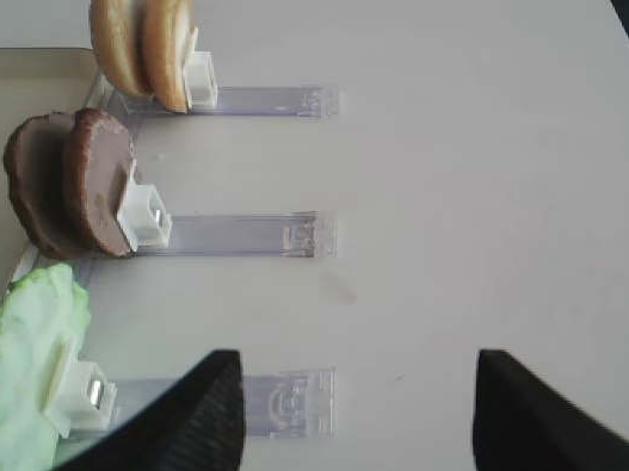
distance, fingertips to the lettuce at pixel (29, 371): 0.213m
